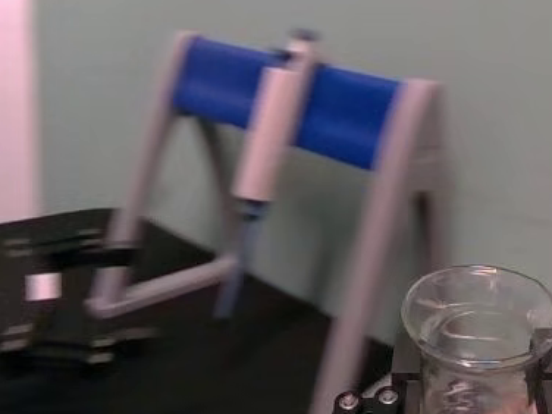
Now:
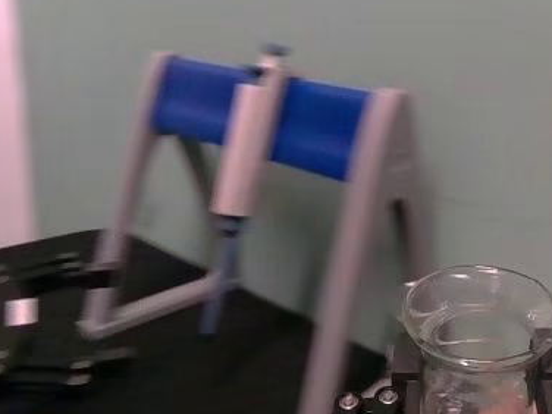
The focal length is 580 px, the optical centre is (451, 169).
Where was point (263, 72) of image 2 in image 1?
[292, 56]
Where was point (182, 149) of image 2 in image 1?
[201, 131]
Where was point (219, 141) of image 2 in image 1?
[243, 124]
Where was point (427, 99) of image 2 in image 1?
[454, 91]
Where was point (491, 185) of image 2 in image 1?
[515, 182]
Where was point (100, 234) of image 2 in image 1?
[113, 212]
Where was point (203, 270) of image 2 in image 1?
[212, 255]
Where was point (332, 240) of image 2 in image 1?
[348, 229]
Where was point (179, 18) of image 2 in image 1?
out of view
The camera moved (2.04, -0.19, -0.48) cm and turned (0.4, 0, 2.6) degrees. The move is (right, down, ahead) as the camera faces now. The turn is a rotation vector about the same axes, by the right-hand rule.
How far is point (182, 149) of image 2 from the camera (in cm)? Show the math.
In image 1: (201, 131)
Lens distortion: small
Corrected for the turn = (201, 131) rotated by (-0.4, 0, -2.6) degrees = (200, 146)
Shift in x = 200 - 182 = 18 px
Pixels from centre = 200 - 451 = -251 px
Depth = (focal length × move right - pixels from centre × move ahead) / shift = (580 × 2.04 - (-251) × (-0.48)) / 18 = (1183.2 - 120.48) / 18 = 1062.72 / 18 = 59.0 cm
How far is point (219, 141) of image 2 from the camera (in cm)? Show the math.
In image 1: (243, 124)
Lens distortion: small
Corrected for the turn = (243, 124) rotated by (-0.4, 0, -2.6) degrees = (241, 138)
Shift in x = 241 - 219 = 22 px
Pixels from centre = 241 - 451 = -210 px
Depth = (focal length × move right - pixels from centre × move ahead) / shift = (580 × 2.04 - (-210) × (-0.48)) / 22 = (1183.2 - 100.8) / 22 = 1082.4 / 22 = 49.2 cm
